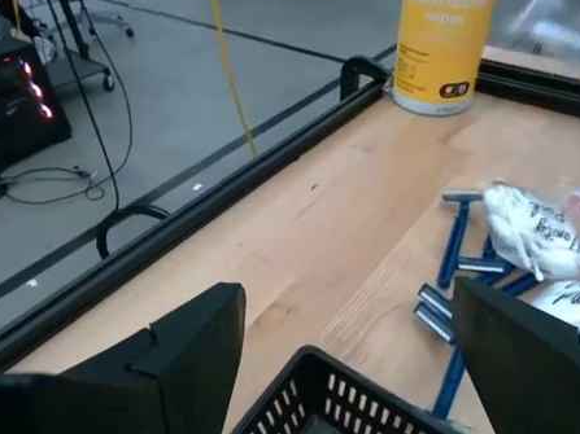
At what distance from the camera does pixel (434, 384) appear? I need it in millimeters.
Approximately 274 mm
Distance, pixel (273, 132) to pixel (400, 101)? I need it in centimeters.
Approximately 171.3 cm
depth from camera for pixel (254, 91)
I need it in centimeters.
Approximately 259.8 cm
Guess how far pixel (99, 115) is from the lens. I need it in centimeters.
Approximately 246.5 cm
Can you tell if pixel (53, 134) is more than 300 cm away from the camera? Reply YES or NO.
NO
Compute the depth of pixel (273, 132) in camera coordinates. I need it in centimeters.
Approximately 222.5 cm
